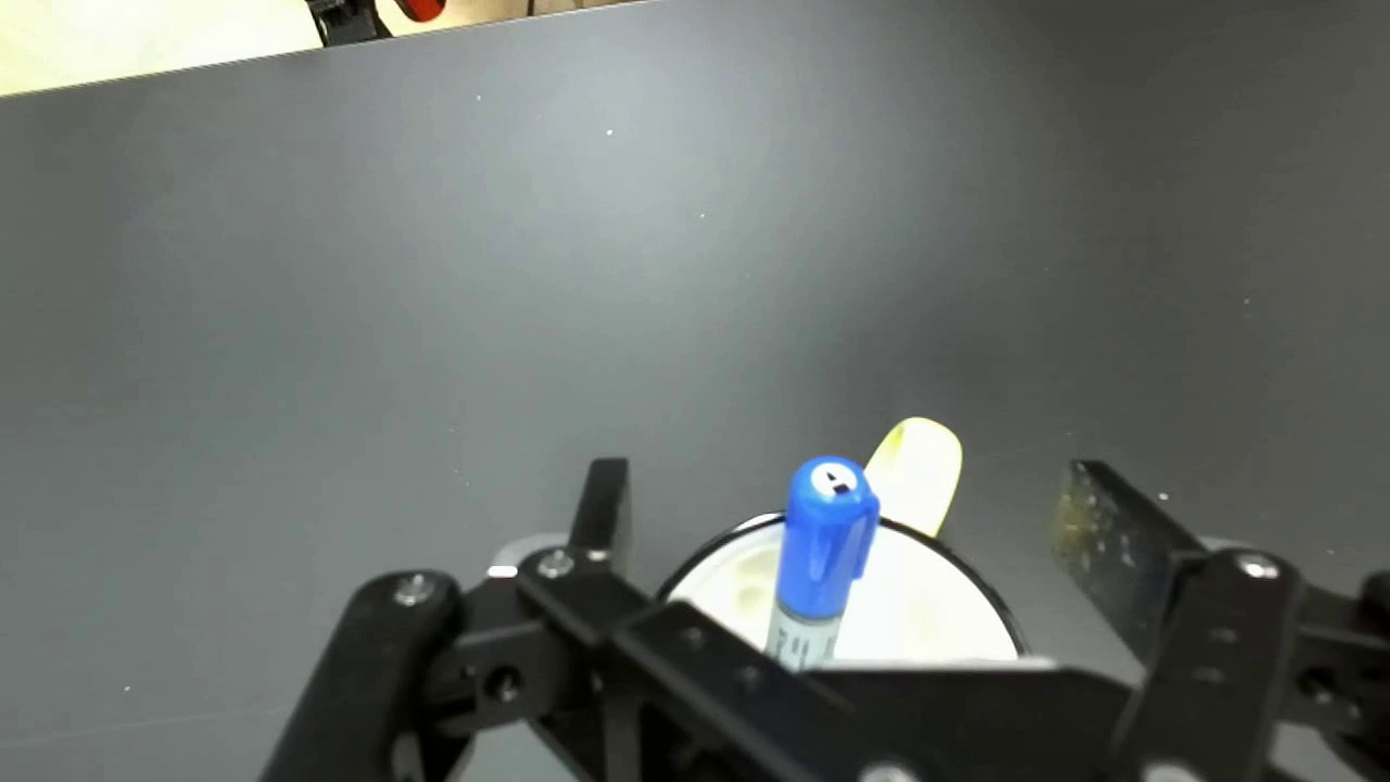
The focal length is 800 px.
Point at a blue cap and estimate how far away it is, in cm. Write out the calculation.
Location: (832, 503)
Edges: (814, 617), (842, 459)
Size in pixels = √((842 − 814)² + (617 − 459)²) = 160 px
Actual size ≈ 3.5 cm
Distance = focal length × actual size / size in pixels = 800 × 3.5 / 160 = 17.5 cm
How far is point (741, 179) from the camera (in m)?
0.296
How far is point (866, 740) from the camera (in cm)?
7.3
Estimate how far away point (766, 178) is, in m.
0.295
